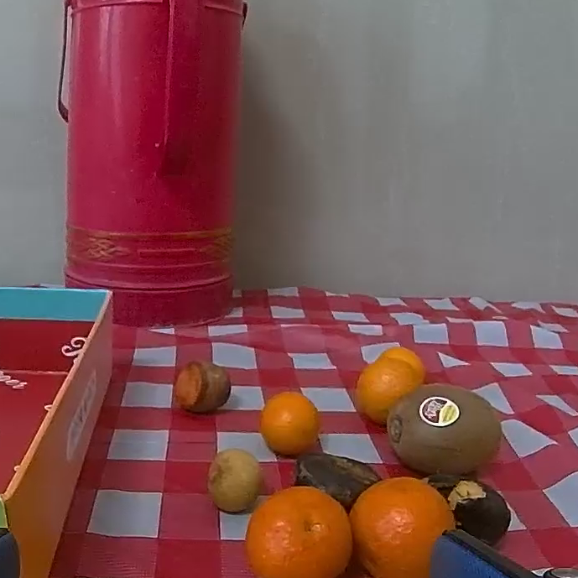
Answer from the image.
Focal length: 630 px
**will need to grip the tan round fruit near column 235, row 479, how wide is it
(Unit: millimeters)**
The tan round fruit near column 235, row 479 measures 24 mm across.

**What width must the gripper clear to close on the brown cut-faced fruit near column 202, row 386, in millimeters?**
The estimated width of the brown cut-faced fruit near column 202, row 386 is 33 mm.

**Figure out whether the tan round fruit near column 235, row 479 or the brown cut-faced fruit near column 202, row 386 is nearer the camera.**
In the comparison between the brown cut-faced fruit near column 202, row 386 and the tan round fruit near column 235, row 479, the closer to the camera is the tan round fruit.

